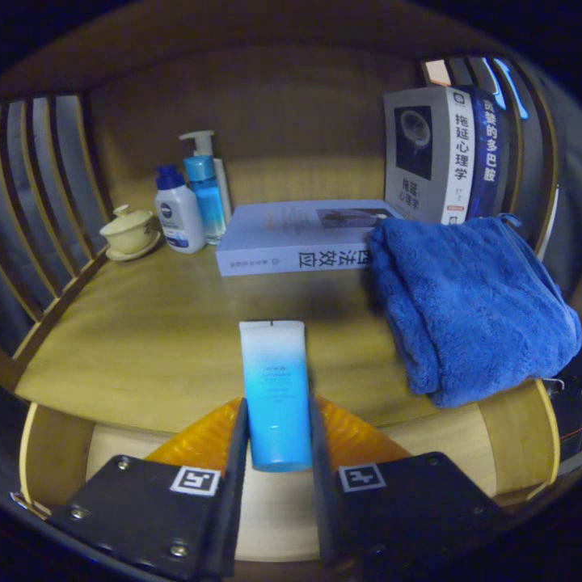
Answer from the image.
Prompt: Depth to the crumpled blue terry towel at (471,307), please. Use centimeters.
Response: 13.5 cm.

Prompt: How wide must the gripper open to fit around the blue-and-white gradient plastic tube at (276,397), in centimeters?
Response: 3.2 cm.

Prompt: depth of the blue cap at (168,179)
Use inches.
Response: 10.7 in.

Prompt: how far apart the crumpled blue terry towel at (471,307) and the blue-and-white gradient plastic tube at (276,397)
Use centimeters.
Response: 13.4 cm.

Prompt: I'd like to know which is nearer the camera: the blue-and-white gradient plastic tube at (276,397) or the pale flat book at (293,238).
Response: The blue-and-white gradient plastic tube.

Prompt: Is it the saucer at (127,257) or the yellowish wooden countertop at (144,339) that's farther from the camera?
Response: The saucer.

